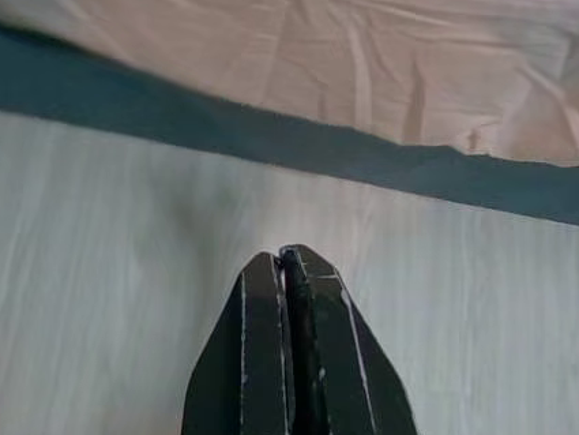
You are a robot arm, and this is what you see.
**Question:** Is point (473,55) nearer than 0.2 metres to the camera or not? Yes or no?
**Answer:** no

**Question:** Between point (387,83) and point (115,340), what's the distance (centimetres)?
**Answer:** 40.7 centimetres

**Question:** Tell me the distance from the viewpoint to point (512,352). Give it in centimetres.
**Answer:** 79.7 centimetres

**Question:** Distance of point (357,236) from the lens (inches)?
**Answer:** 29.5 inches

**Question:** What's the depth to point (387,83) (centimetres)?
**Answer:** 51.8 centimetres

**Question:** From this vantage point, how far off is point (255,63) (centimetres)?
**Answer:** 49.4 centimetres

